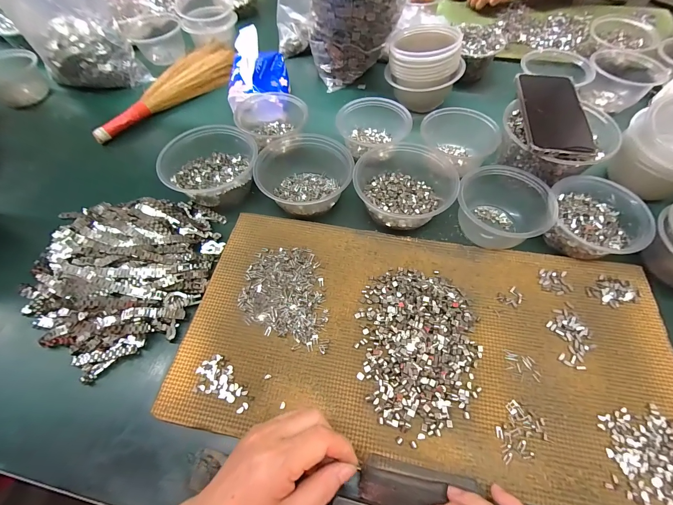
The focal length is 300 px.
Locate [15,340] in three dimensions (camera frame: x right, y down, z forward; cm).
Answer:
(-37.8, 10.3, 35.5)

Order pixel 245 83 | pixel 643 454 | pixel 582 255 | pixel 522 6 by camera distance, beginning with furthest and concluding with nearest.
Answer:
pixel 522 6 → pixel 245 83 → pixel 582 255 → pixel 643 454

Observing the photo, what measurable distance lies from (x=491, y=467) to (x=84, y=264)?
0.466 m

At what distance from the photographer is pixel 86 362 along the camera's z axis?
12.92 inches

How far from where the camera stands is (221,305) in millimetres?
361

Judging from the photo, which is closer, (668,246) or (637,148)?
(668,246)

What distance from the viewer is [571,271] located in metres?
0.377

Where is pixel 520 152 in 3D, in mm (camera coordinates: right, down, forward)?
(247, -135, 404)

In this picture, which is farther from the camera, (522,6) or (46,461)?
(522,6)

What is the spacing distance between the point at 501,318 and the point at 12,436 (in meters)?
0.533

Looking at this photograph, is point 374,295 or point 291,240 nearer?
point 374,295

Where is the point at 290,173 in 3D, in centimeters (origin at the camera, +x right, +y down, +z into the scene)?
(-7.2, -12.3, 47.1)

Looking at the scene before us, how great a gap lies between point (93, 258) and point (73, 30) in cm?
49.0

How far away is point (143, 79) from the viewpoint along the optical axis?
624mm

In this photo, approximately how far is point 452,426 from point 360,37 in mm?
608

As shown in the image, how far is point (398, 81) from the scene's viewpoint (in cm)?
53.6

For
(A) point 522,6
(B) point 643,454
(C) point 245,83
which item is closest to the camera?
(B) point 643,454

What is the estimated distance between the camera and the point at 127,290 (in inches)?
13.14

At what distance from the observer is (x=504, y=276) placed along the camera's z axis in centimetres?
37.6

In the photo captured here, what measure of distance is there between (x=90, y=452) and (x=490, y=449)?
1.258ft

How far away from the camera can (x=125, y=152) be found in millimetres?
548

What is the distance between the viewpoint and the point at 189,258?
1.259ft

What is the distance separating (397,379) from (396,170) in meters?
0.297
